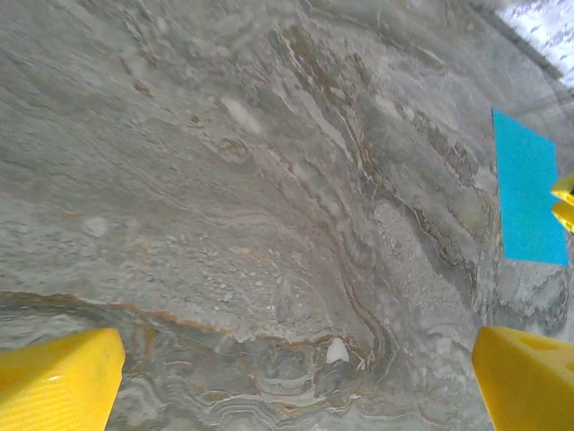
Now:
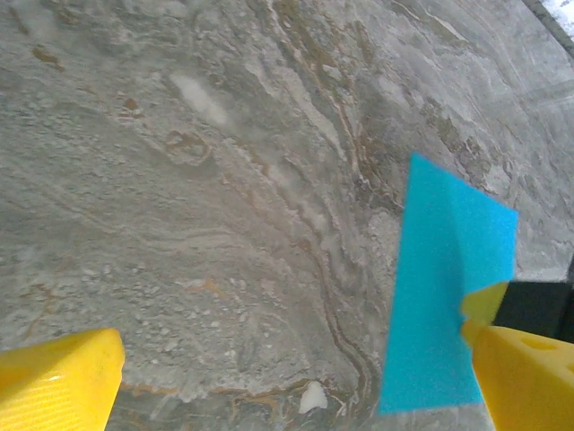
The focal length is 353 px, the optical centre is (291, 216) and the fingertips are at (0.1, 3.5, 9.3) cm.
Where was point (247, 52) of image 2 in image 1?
[273, 80]
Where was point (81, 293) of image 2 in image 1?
[166, 252]
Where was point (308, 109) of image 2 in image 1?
[321, 122]
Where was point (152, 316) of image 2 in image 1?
[213, 273]
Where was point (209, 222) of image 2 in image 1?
[251, 205]
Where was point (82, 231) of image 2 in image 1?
[166, 208]
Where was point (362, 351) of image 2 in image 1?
[375, 316]
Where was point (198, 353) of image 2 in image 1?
[247, 305]
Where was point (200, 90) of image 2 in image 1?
[241, 108]
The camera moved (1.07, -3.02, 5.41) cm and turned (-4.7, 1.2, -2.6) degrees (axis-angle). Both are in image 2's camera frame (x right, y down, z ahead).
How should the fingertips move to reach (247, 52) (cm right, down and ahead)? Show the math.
Same point in image 1: (273, 80)
Lens distortion: small
Without the rotation = (273, 80) rotated by (4.7, -1.2, 2.6) degrees = (272, 45)
Shift in x = 272 - 247 = 25 px
Pixels from centre = 272 - 291 = -19 px
Depth = (focal length * move right - pixels from centre * move ahead) / shift = (353 * 1.07 - (-19) * 5.41) / 25 = (377.71 - (-102.79)) / 25 = 480.5 / 25 = 19.2 cm
Right of the camera = (x - centre x) * depth / focal length = (247 - 291) * 19.2 / 353 = -2.4 cm
Down from the camera = (y - centre y) * depth / focal length = (52 - 216) * 19.2 / 353 = -8.9 cm
Offset = (right, down, depth) - fingertips = (-2.4, -8.9, 19.2) - (0.1, 3.5, 9.3) = (-2.5, -12.4, 9.9) cm
Would closing now pinch that exact spot? no
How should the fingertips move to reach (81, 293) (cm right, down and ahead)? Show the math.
Same point in image 1: (166, 252)
Lens distortion: small
Without the rotation = (166, 252) rotated by (4.7, -1.2, 2.6) degrees = (157, 217)
Shift in x = 157 - 81 = 76 px
Pixels from centre = 157 - 291 = -134 px
Depth = (focal length * move right - pixels from centre * move ahead) / shift = (353 * 1.07 - (-134) * 5.41) / 76 = (377.71 - (-724.94)) / 76 = 1102.65 / 76 = 14.5 cm
Right of the camera = (x - centre x) * depth / focal length = (81 - 291) * 14.5 / 353 = -8.6 cm
Down from the camera = (y - centre y) * depth / focal length = (293 - 216) * 14.5 / 353 = 3.2 cm
Offset = (right, down, depth) - fingertips = (-8.6, 3.2, 14.5) - (0.1, 3.5, 9.3) = (-8.7, -0.3, 5.2) cm
Would closing now pinch that exact spot? no
